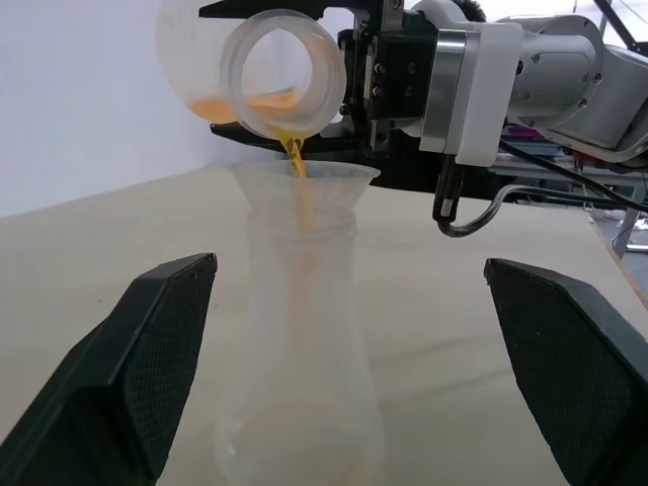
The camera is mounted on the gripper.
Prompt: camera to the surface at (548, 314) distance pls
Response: Around 0.076 meters.

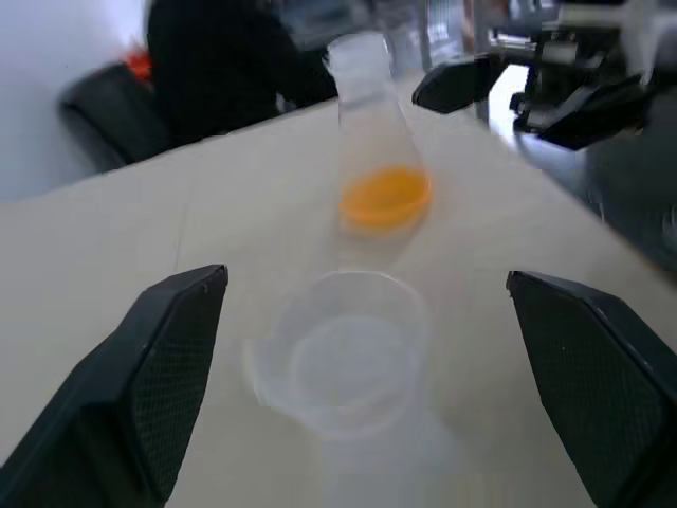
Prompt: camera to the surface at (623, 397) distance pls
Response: Around 0.063 meters.

